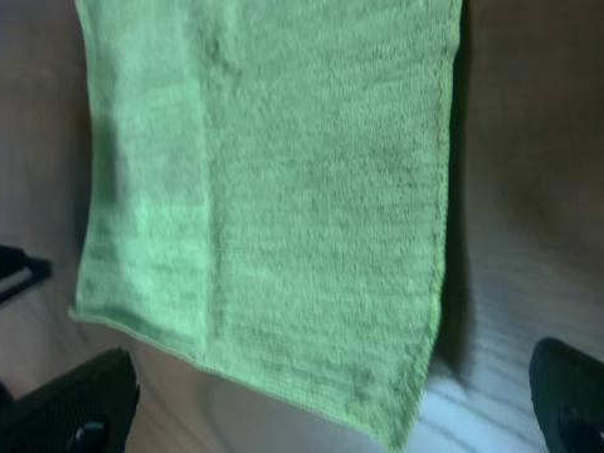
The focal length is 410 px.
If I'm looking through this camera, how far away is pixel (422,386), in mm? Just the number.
159
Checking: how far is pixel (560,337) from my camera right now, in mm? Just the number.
130
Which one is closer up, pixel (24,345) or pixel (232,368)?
pixel (232,368)
